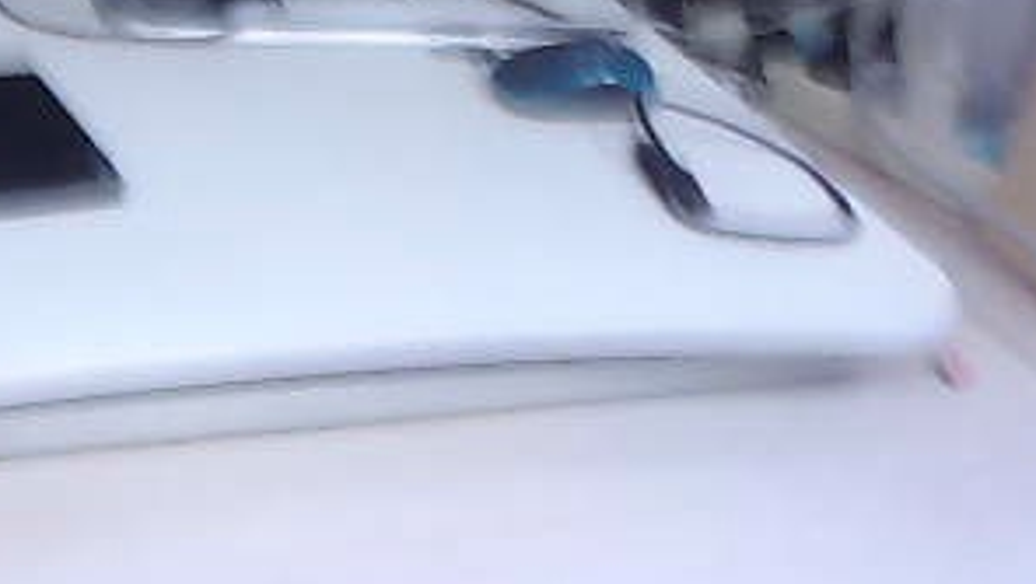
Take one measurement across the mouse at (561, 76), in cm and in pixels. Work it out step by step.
Physical size ≈ 9.1 cm
Endpoints: (491, 82), (652, 70)
Size in pixels = sqrt((652 - 491)^2 + (82 - 70)^2) = 161 px
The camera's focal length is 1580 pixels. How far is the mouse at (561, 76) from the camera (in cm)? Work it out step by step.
Distance = focal length * physical size / size in pixels = 1580 * 9.1 / 161 = 89.3 cm
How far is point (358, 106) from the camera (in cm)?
86.0
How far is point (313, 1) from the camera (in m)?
0.971
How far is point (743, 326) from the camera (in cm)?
73.3
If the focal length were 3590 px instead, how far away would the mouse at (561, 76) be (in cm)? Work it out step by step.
Distance = focal length * physical size / size in pixels = 3590 * 9.1 / 161 = 202.9 cm
